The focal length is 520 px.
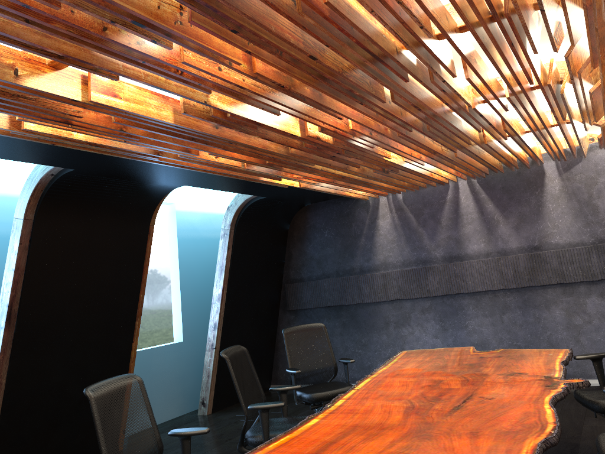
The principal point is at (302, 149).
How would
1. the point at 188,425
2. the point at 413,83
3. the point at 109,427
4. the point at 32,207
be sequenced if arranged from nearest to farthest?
the point at 109,427 < the point at 413,83 < the point at 32,207 < the point at 188,425

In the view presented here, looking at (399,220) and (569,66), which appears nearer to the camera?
(569,66)

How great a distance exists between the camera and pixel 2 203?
20.6 ft

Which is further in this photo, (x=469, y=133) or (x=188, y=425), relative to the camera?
(x=188, y=425)

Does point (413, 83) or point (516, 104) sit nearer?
point (413, 83)

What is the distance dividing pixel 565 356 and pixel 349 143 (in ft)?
8.60

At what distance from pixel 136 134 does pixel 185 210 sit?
5.27m

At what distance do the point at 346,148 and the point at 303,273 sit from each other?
15.0 feet

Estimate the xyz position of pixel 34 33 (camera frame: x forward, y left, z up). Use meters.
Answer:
(2.46, 1.27, 0.55)

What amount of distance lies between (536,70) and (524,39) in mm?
551

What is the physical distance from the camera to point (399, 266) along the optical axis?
823cm

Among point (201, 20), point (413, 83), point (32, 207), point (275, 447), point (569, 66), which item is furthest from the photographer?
point (32, 207)

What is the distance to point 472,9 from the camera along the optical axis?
8.62 feet

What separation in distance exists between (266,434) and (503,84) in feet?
10.9

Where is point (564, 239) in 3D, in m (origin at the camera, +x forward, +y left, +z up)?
(7.10, -3.59, -1.23)

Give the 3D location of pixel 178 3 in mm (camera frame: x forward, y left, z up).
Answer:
(2556, 613, 720)

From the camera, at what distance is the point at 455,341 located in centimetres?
762

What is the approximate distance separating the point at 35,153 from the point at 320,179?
10.6 feet

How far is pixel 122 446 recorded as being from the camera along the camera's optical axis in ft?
10.5

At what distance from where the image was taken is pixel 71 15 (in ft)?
7.63

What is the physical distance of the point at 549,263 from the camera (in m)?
7.13

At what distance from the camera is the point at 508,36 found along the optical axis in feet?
9.88

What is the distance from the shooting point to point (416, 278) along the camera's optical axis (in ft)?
26.4
